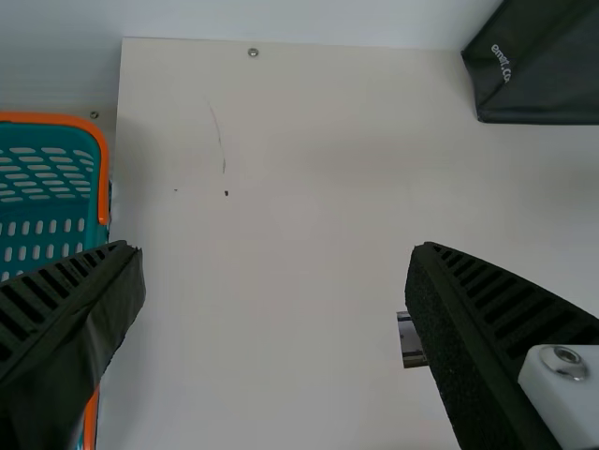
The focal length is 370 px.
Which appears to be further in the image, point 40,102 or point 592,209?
point 40,102

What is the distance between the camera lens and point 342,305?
411mm

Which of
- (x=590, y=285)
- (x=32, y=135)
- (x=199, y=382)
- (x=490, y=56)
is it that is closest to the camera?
(x=199, y=382)

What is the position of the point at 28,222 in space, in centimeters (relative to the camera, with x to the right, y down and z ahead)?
(-39.3, 0.5, 52.4)

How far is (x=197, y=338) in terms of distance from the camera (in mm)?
377

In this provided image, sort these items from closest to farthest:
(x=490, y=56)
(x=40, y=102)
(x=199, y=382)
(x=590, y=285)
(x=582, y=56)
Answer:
(x=199, y=382), (x=582, y=56), (x=590, y=285), (x=490, y=56), (x=40, y=102)

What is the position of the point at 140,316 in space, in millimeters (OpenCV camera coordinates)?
(-165, 101, 376)

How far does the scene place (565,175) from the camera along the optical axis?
51.7 cm

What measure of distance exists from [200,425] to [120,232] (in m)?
0.22

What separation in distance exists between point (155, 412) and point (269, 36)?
0.47m

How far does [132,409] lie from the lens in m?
0.35

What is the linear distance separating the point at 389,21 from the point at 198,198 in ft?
1.14

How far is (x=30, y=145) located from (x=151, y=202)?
0.495 ft

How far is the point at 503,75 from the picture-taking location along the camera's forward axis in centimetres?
48.0

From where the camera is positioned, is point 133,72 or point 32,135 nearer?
point 32,135

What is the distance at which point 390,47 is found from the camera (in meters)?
0.54

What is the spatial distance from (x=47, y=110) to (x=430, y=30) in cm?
60.1

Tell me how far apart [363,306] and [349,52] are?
1.167ft

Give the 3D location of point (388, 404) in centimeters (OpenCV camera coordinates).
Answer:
(9.5, 19.7, 38.6)

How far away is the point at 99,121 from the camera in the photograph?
54.8 centimetres

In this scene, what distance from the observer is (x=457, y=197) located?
47.8 cm

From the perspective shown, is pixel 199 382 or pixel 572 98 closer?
pixel 199 382

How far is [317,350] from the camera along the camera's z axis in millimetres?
392
